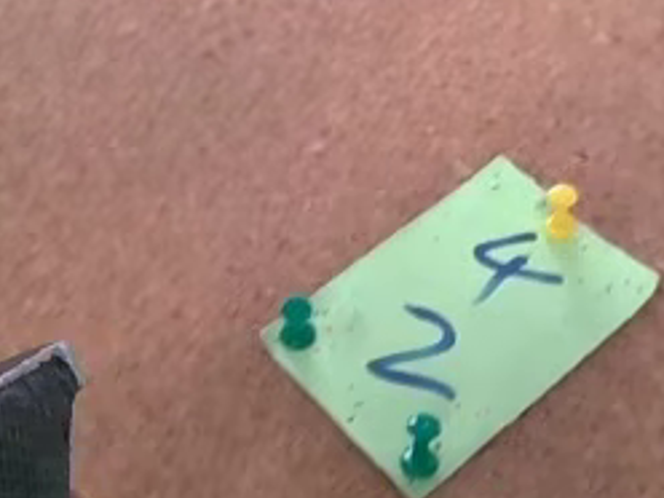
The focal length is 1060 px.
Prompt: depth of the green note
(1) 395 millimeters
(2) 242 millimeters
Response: (2) 242 millimeters

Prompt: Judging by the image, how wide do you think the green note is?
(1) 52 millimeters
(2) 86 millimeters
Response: (1) 52 millimeters

